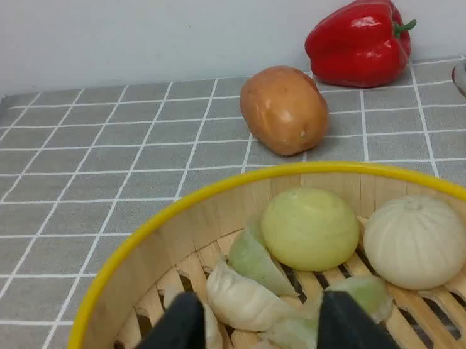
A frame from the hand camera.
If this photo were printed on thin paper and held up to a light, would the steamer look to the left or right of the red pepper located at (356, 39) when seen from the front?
Left.
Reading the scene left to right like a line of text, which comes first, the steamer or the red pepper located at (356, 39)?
The steamer.
